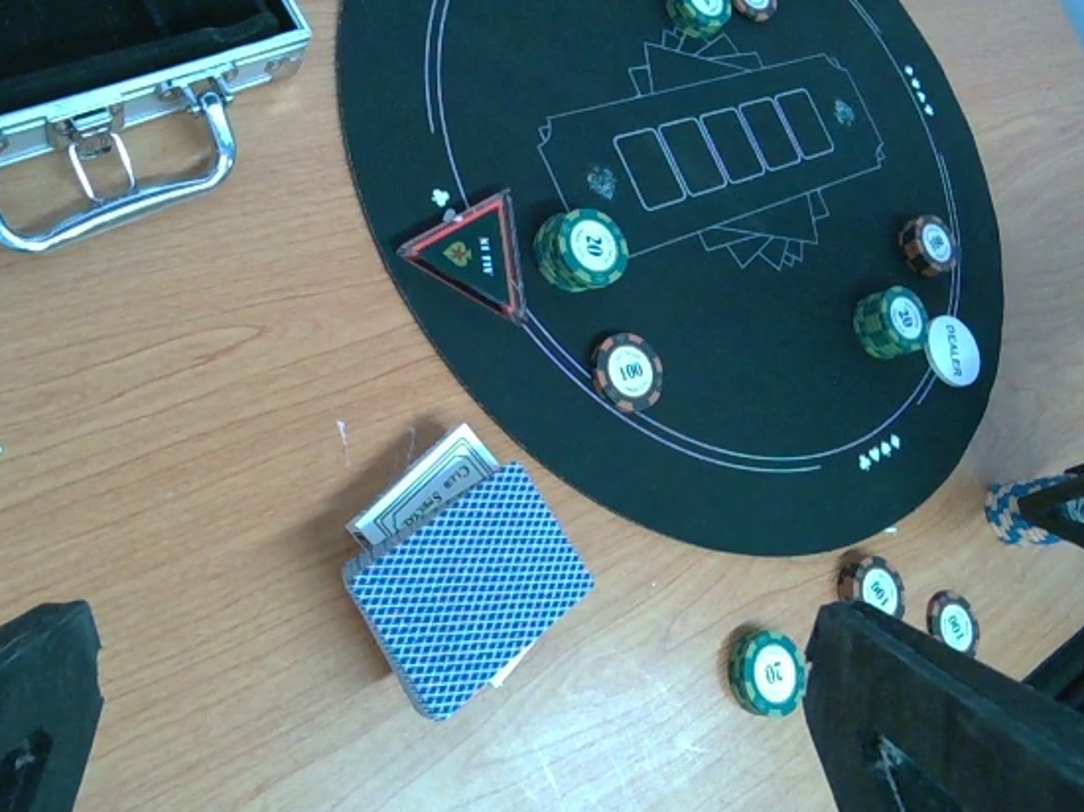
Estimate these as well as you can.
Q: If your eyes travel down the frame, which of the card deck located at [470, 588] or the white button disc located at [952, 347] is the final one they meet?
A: The card deck.
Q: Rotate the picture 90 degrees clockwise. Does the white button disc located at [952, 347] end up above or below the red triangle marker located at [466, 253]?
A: Below.
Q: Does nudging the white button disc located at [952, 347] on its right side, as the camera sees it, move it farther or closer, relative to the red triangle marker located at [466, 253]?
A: Closer.
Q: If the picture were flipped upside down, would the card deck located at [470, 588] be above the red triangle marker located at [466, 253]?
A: Yes.
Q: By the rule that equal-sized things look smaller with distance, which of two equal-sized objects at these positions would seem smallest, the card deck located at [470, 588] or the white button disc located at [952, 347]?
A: The white button disc.
